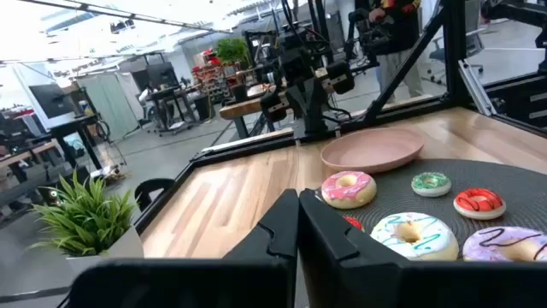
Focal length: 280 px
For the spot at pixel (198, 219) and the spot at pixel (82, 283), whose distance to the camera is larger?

I think the spot at pixel (198, 219).

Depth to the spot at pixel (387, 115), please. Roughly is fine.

Estimated at 72cm.

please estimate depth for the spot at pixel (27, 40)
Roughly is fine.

Its depth is about 387cm.

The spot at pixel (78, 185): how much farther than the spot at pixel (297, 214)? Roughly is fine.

The spot at pixel (78, 185) is farther by 33cm.

